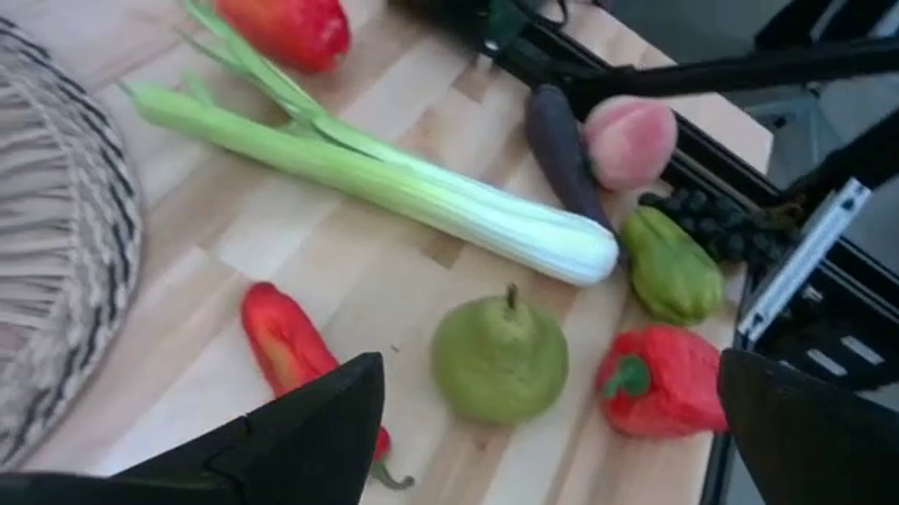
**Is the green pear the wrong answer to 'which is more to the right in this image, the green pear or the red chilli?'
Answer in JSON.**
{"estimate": "no"}

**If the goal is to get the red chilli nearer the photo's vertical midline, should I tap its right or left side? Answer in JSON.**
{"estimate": "left"}

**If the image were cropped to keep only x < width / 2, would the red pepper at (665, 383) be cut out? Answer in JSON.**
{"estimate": "yes"}

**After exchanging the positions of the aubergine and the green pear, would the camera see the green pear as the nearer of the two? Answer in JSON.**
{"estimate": "no"}

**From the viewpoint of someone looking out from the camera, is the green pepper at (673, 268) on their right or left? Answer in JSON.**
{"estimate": "right"}

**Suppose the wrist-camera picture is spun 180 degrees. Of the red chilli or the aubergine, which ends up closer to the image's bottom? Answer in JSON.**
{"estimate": "the aubergine"}

